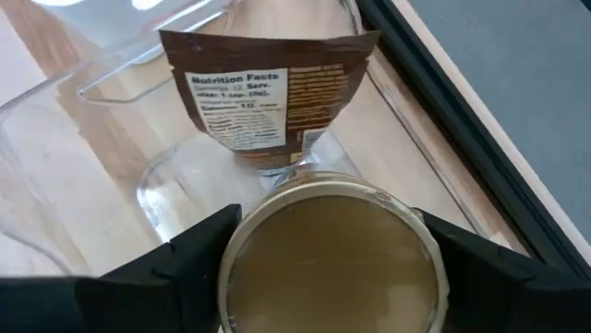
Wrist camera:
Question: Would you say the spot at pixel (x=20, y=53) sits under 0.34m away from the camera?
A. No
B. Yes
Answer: B. Yes

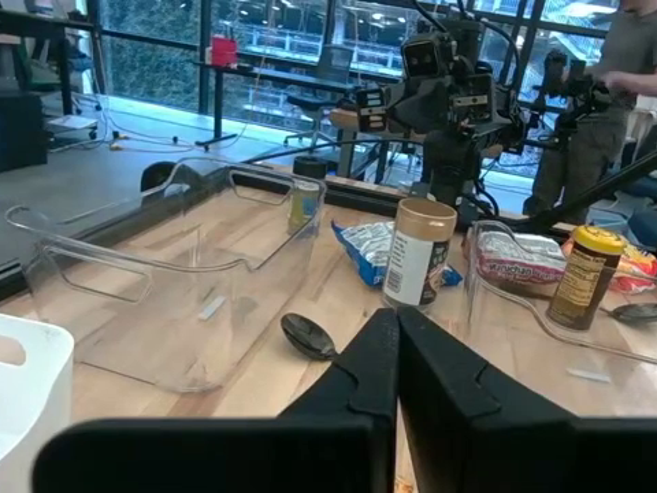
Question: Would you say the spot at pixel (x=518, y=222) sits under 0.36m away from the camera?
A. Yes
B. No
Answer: B. No

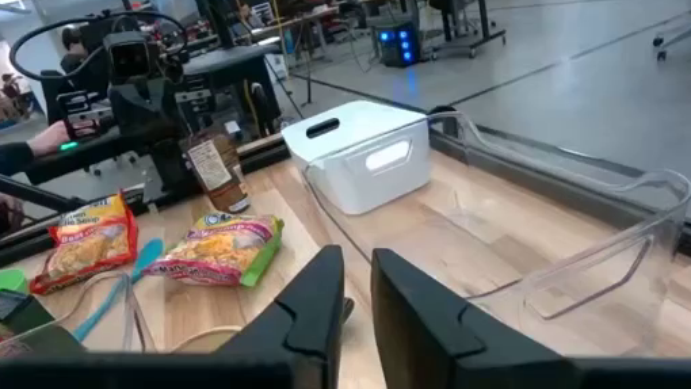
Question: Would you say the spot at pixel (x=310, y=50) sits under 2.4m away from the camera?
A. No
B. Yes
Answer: A. No

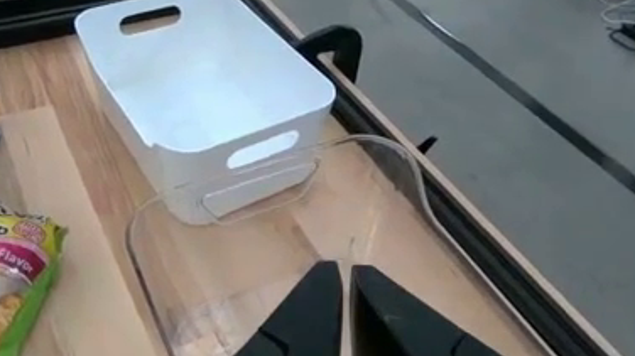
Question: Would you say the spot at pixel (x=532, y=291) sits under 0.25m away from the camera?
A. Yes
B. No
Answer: B. No

